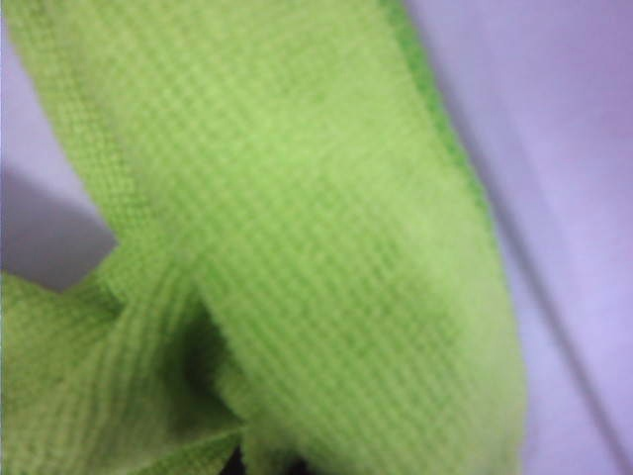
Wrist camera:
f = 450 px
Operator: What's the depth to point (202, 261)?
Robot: roughly 7.3 cm
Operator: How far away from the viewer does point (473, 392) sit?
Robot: roughly 8.1 cm
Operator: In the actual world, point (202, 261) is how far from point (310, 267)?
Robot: roughly 1.8 cm
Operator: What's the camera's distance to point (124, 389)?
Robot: roughly 8.0 cm
